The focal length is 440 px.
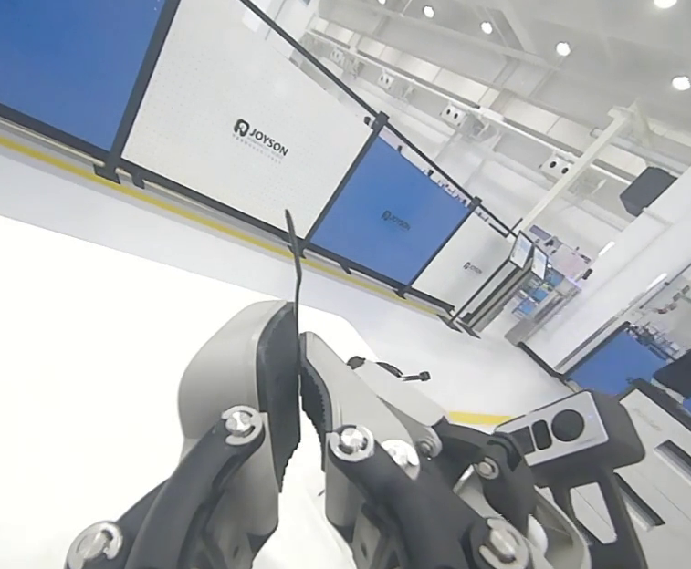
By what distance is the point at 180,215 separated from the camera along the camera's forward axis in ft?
7.281

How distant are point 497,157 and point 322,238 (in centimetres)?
432.1

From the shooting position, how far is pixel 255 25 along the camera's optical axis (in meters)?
2.319

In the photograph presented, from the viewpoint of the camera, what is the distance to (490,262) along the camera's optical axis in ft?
12.357

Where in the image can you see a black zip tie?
[296, 265]

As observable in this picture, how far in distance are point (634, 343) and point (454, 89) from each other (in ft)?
15.134

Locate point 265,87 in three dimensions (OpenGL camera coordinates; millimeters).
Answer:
(-431, 1024, -2252)

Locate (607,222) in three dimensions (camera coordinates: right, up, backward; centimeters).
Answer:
(312.0, 71.5, -545.5)

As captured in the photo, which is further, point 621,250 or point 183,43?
point 621,250

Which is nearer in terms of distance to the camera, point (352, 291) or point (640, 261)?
point (352, 291)

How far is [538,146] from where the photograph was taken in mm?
6322

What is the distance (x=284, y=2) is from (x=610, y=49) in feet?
13.646

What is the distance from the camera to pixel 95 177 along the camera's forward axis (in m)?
1.971

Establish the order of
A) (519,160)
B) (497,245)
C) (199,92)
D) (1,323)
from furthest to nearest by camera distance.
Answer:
(519,160) > (497,245) > (199,92) > (1,323)

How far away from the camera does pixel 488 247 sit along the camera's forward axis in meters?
3.657

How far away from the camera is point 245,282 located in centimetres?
204.5

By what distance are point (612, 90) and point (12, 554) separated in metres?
6.867

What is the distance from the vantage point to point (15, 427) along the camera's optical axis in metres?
0.246
